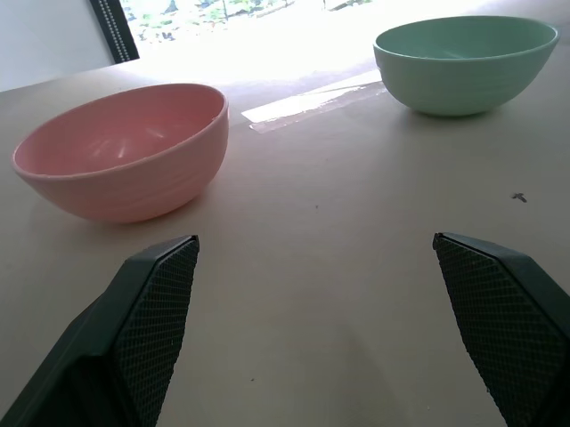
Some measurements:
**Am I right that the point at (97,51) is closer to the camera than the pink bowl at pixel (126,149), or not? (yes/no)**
no

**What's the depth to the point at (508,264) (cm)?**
It's about 7.3 centimeters away.

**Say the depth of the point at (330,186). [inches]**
I'd say 9.1 inches.

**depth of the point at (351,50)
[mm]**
477 millimeters from the camera.

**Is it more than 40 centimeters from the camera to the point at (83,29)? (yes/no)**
yes

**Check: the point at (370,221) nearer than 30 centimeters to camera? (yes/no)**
yes

